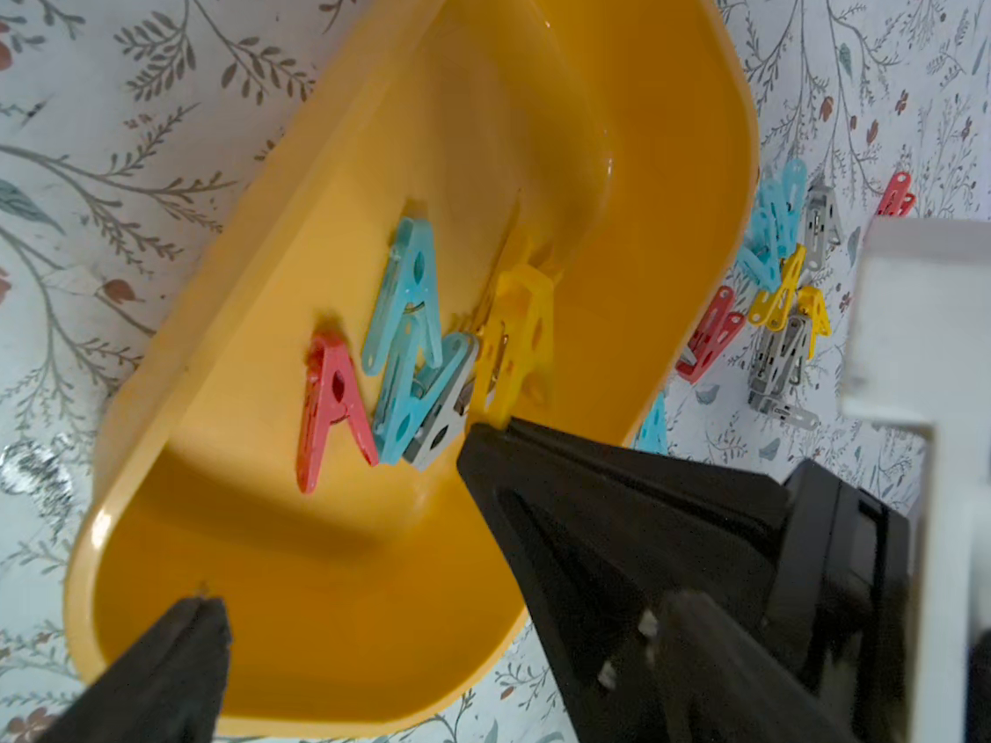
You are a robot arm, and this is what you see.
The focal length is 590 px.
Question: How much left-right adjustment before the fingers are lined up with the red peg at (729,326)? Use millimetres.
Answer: Probably 172 millimetres right.

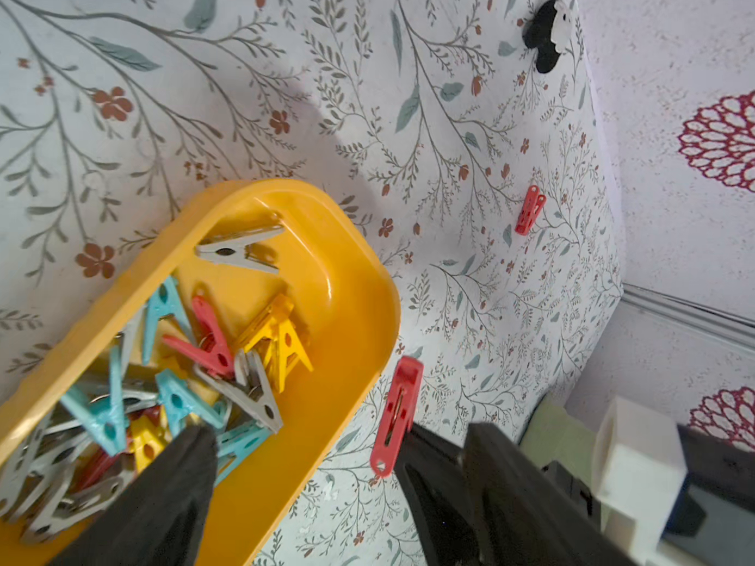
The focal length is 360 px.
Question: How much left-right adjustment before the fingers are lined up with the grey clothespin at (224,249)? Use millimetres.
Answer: Probably 76 millimetres left.

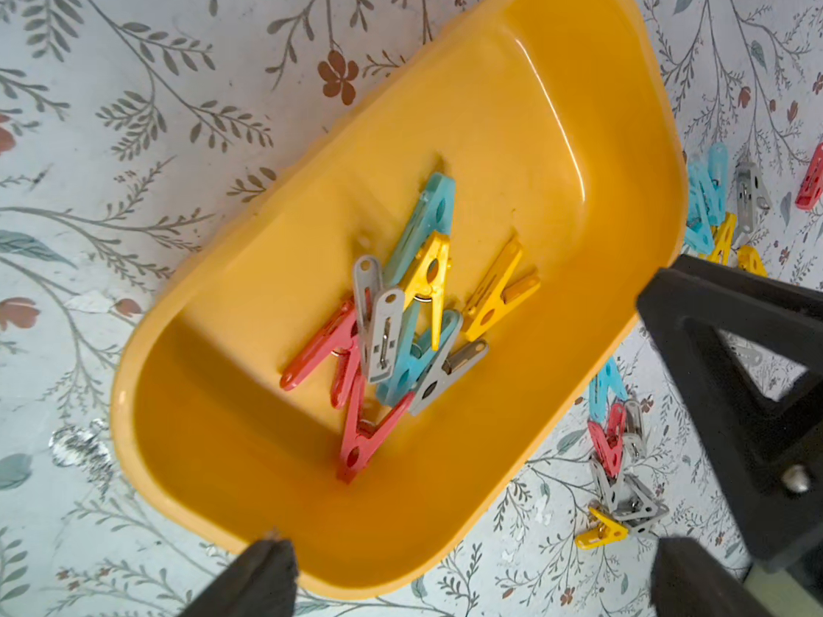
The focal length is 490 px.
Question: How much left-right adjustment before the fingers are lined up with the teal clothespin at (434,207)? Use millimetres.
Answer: Probably 24 millimetres left.

